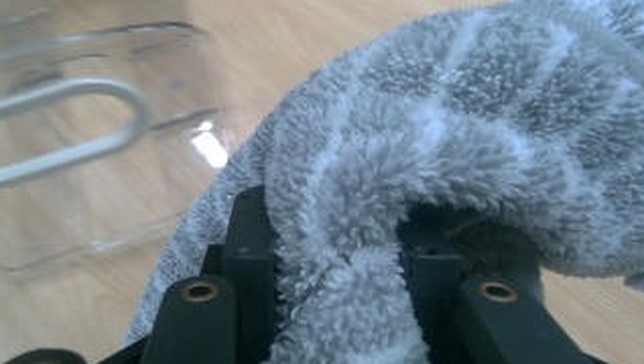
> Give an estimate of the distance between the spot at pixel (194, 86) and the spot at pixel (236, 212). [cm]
Approximately 25 centimetres.
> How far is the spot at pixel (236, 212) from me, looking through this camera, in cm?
Approximately 9 centimetres.
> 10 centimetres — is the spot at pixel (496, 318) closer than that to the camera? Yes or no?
Yes.
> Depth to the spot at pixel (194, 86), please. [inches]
Approximately 12 inches.
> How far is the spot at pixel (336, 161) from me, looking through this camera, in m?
Approximately 0.08 metres.
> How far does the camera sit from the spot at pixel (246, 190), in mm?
Approximately 100 millimetres.
